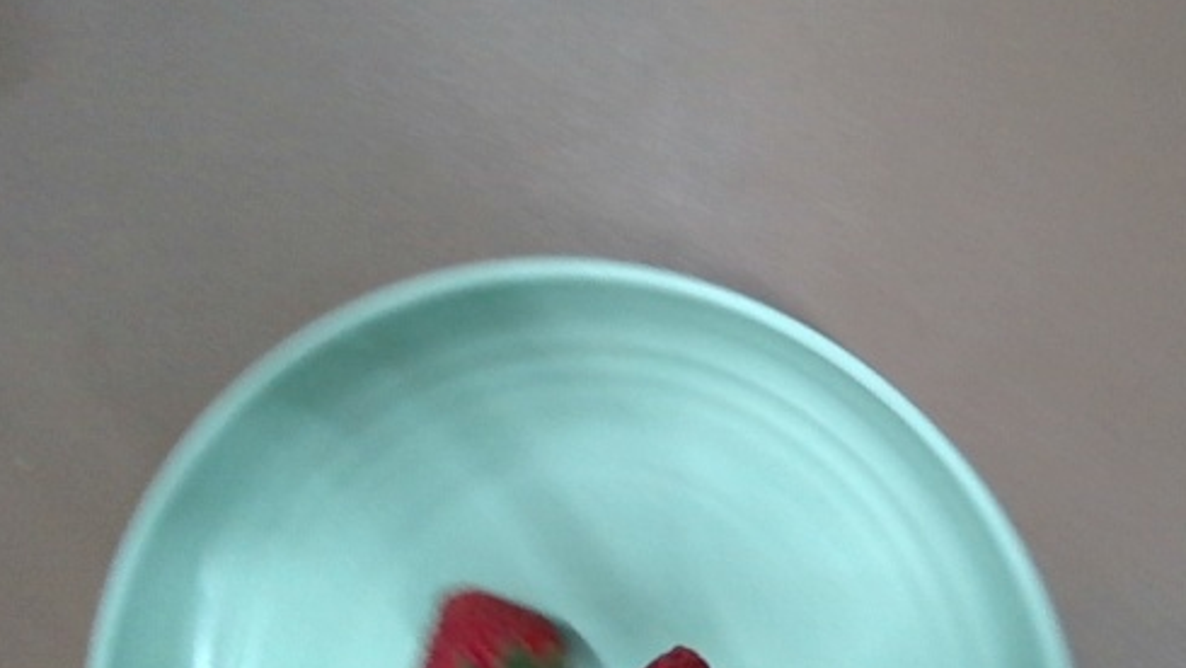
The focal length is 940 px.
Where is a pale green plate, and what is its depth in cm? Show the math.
Location: (625, 448)
Endpoints: (104, 595), (1026, 553)
Span in the image = √((1026 - 104)² + (595 - 553)²) = 923 px
Physical span ≈ 18.4 cm
Distance from the camera = focal length · physical span / span in the image = 940 · 18.4 / 923 = 18.7 cm
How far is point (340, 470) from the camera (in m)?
0.196
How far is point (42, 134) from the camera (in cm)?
22.1
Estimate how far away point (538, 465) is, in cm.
19.9
